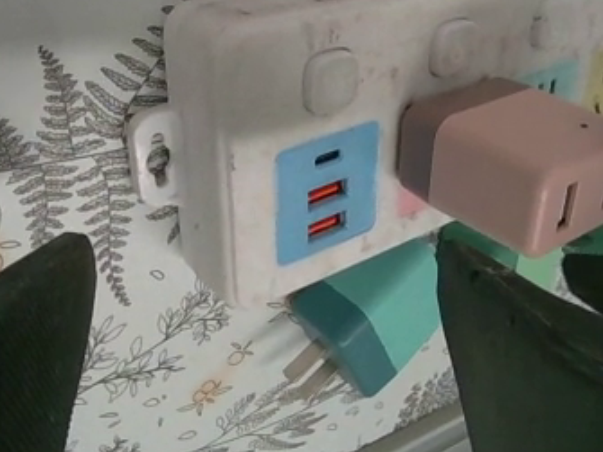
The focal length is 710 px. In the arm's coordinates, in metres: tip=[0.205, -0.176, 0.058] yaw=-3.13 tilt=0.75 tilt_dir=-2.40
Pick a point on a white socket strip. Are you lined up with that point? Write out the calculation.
White socket strip: pixel (278, 69)
Where the gripper would land if it went straight down: (200, 204)
Error right in the picture: about 0.017 m
Error up in the picture: about 0.032 m
Picture right, in the arm's axes = (cos(yaw), sin(yaw)) = (cos(-3.13), sin(-3.13)) = (-1.000, -0.012)
Picture up, in the arm's axes = (-sin(yaw), cos(yaw)) = (0.012, -1.000)
Move = error right * picture right + error up * picture up = 0.017 * (-1.000, -0.012) + 0.032 * (0.012, -1.000) = (-0.017, -0.032) m
Goal = tip + move = (0.205, -0.176) + (-0.017, -0.032) = (0.188, -0.208) m
Length of the move = sqrt((-0.017)^2 + (-0.032)^2) = 0.036 m
Lined up (within 0.02 m)? 0.036 >= 0.02, so no
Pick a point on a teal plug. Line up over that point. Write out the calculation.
Teal plug: pixel (369, 317)
Where the gripper would land if it went straight down: (200, 204)
Error right in the picture: about 0.058 m
Error up in the picture: about -0.056 m
Picture right, in the arm's axes = (cos(yaw), sin(yaw)) = (cos(-3.13), sin(-3.13)) = (-1.000, -0.012)
Picture up, in the arm's axes = (-sin(yaw), cos(yaw)) = (0.012, -1.000)
Move = error right * picture right + error up * picture up = 0.058 * (-1.000, -0.012) + (-0.056) * (0.012, -1.000) = (-0.059, 0.055) m
Goal = tip + move = (0.205, -0.176) + (-0.059, 0.055) = (0.146, -0.121) m
Length of the move = sqrt((-0.059)^2 + 0.055^2) = 0.081 m
Lined up before moving (within 0.02 m)? 0.081 >= 0.02, so no
